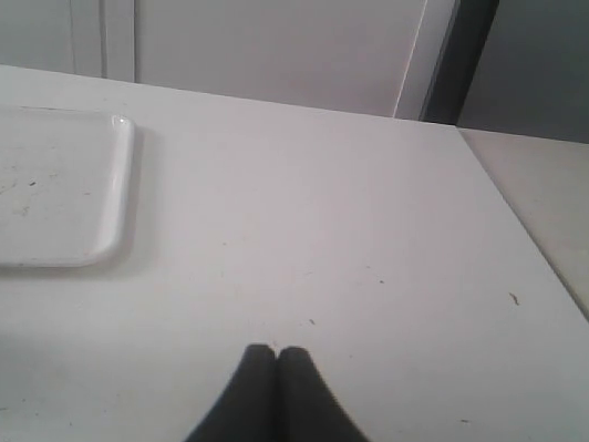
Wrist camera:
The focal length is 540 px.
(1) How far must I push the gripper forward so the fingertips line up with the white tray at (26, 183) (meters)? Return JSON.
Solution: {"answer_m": 0.366}
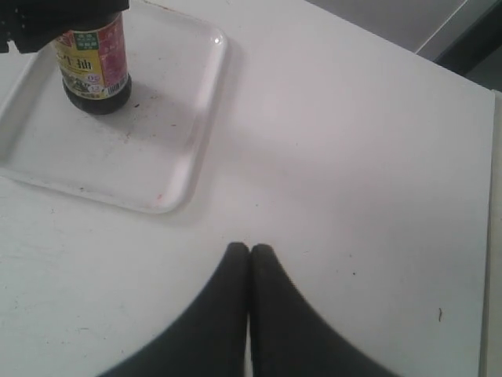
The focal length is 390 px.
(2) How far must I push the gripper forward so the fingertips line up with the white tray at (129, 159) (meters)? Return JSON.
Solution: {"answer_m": 0.294}
